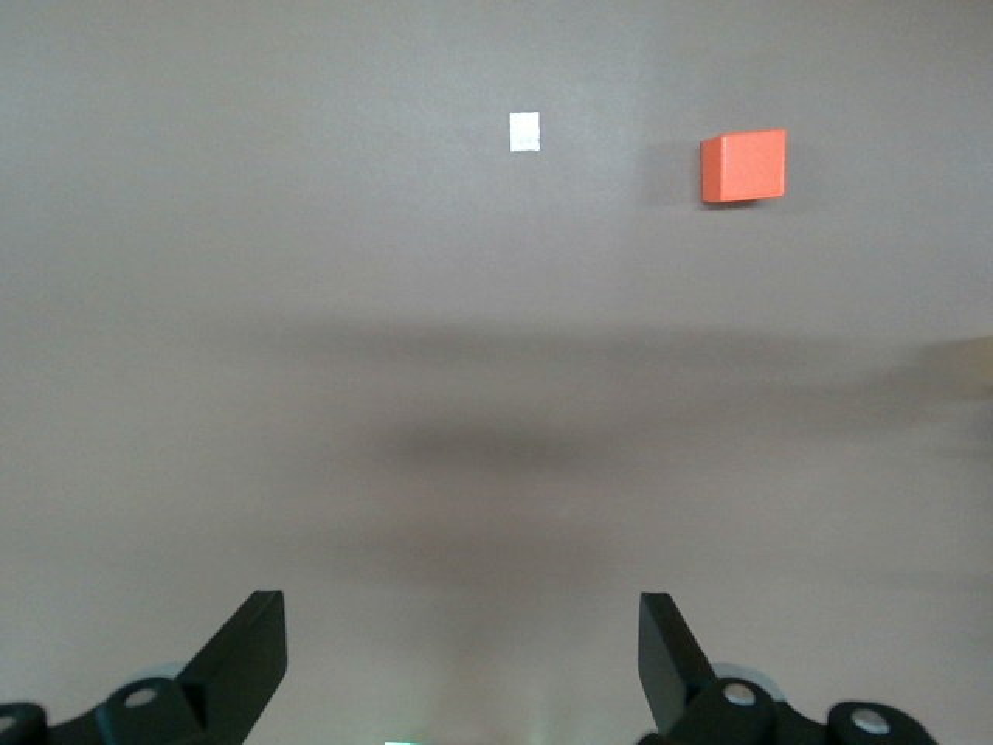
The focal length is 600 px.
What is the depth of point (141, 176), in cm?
50.1
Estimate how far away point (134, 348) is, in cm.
54.2
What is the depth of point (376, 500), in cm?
58.3
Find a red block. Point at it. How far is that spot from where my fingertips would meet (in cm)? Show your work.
Where the fingertips would meet: at (463, 606), depth ≈ 16.4 cm
Red block: at (742, 163), depth ≈ 45.8 cm
Ahead = object depth − fingertip depth = 45.8 − 16.4 = 29.4 cm
Right of the fingertips ≈ 19.5 cm
Down from the fingertips ≈ -22.7 cm
Straight-line distance = √(ahead² + right² + down²) = √(29.4² + 19.5² + (-22.7)²) = 42.0 cm
